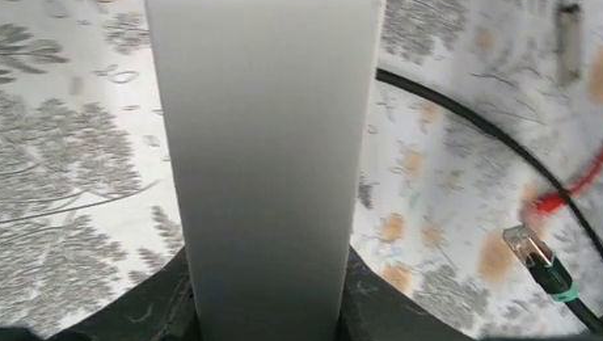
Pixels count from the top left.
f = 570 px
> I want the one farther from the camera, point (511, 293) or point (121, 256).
point (511, 293)
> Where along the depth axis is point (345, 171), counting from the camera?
7.0 cm
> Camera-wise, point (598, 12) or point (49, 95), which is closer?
point (49, 95)
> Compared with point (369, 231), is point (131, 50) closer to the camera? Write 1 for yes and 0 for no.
1
